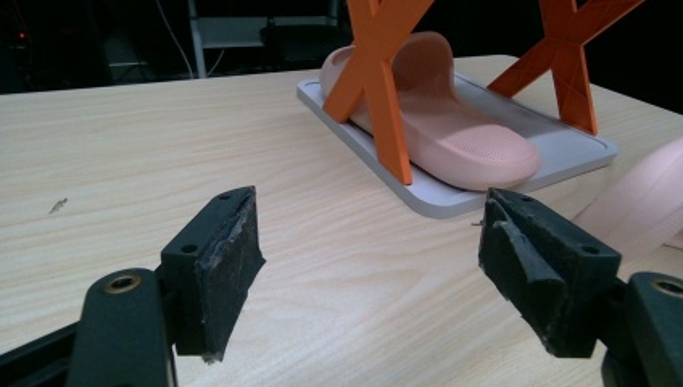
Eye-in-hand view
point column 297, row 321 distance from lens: 17.6 centimetres
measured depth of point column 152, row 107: 36.0 centimetres
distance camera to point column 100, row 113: 34.1 centimetres
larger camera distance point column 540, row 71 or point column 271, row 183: point column 540, row 71
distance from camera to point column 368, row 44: 26.0 centimetres
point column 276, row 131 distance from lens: 33.7 centimetres
